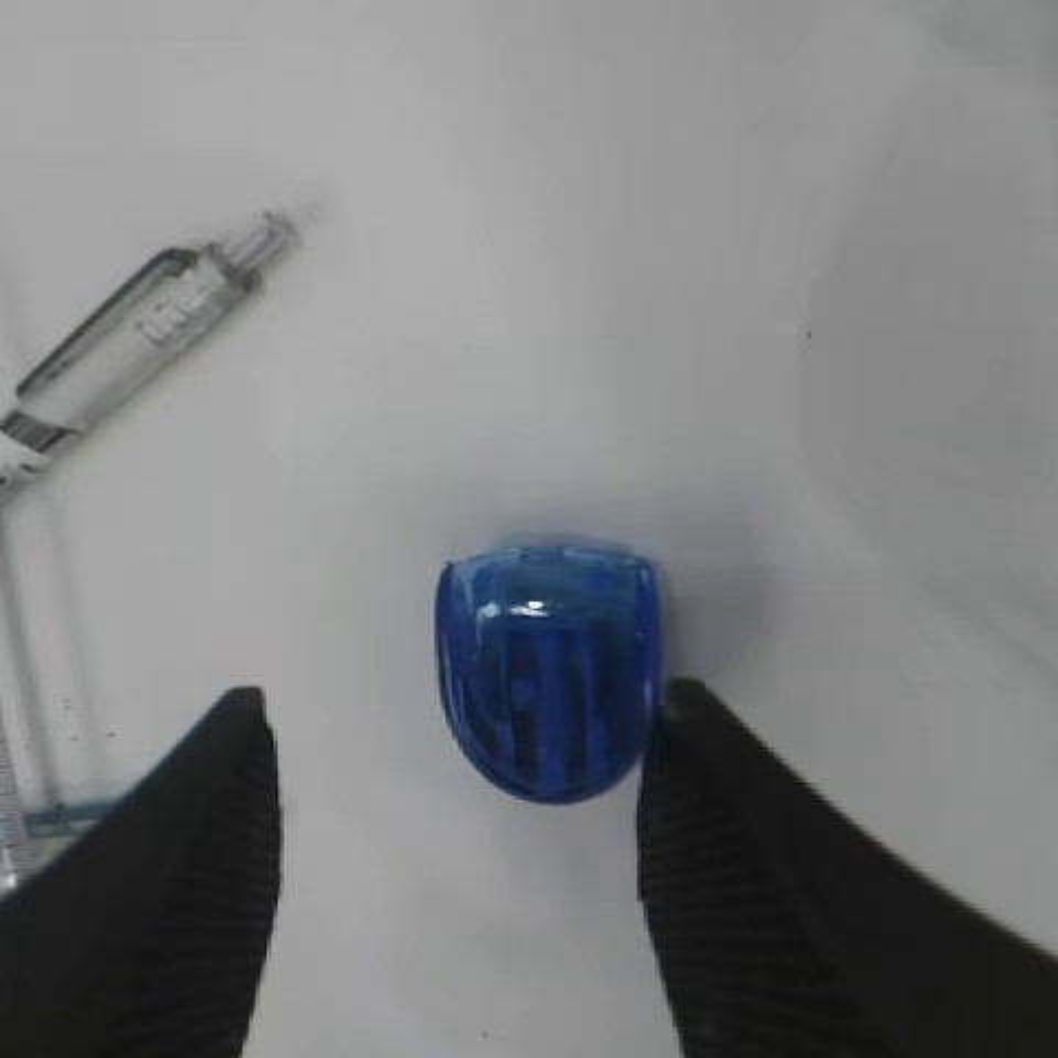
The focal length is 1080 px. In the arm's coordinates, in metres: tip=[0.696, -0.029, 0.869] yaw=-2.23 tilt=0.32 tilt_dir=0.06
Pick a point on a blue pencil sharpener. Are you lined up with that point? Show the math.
Blue pencil sharpener: at (543, 629)
Going straight down, the gripper lands at: (518, 579)
Error right in the image: about 0.004 m
Error up in the image: about -0.007 m
Image right, in the arm's axes = (cos(yaw), sin(yaw)) = (cos(-2.23), sin(-2.23)) = (-0.612, -0.790)
Image up, in the arm's axes = (-sin(yaw), cos(yaw)) = (0.790, -0.612)
Move = error right * image right + error up * image up = 0.004 * (-0.612, -0.790) + (-0.007) * (0.790, -0.612) = (-0.008, 0.001) m
Target = tip + move = (0.696, -0.029) + (-0.008, 0.001) = (0.688, -0.028) m
Distance to move = sqrt((-0.008)^2 + 0.001^2) = 0.008 m
Lined up (within 0.02 m)? 0.008 < 0.02, so yes
